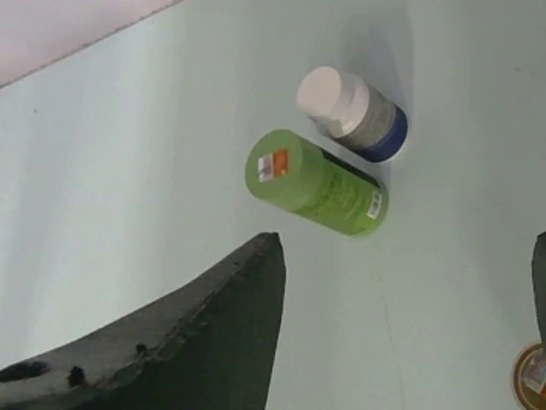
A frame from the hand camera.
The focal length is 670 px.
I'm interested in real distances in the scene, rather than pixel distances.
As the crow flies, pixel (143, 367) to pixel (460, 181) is 0.417 metres.
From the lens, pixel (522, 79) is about 0.457 metres away.
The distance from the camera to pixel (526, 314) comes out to 0.410 metres.
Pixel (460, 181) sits 0.469 metres from the camera.
